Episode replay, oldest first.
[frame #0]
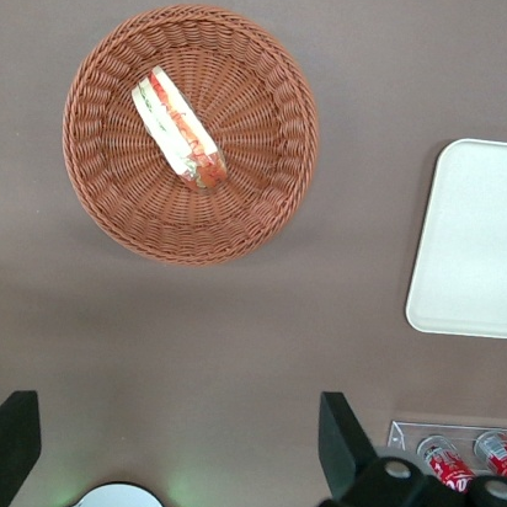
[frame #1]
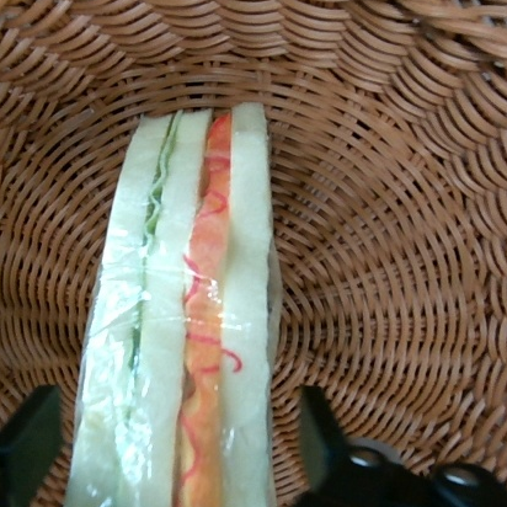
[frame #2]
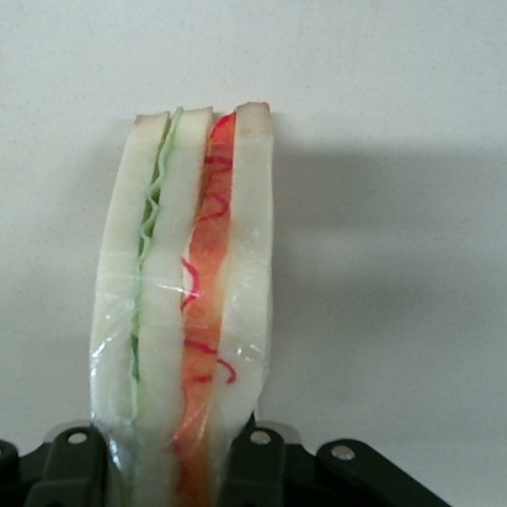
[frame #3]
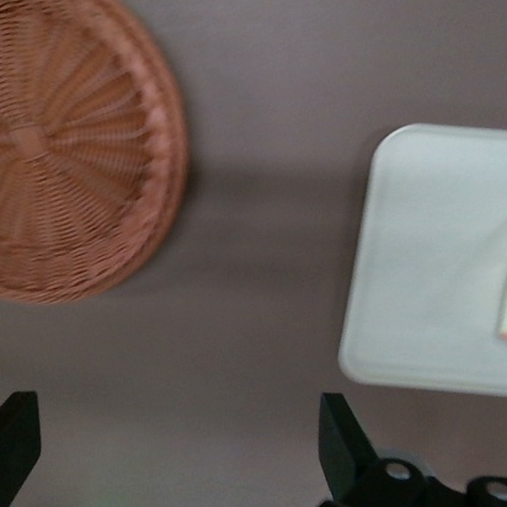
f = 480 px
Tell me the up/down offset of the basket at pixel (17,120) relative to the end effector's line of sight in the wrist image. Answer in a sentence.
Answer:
Shift 12.1 centimetres up to line up.
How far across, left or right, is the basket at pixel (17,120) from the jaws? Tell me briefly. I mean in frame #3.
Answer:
About 17.1 centimetres left, I think.
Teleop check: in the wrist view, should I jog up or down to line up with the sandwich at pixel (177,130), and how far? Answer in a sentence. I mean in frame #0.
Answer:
That's 11.7 centimetres up, gripper frame.
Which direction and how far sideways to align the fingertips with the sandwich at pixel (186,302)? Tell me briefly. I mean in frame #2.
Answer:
Probably 0.3 centimetres right.
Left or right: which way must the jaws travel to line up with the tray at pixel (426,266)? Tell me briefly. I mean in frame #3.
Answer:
Should be right.
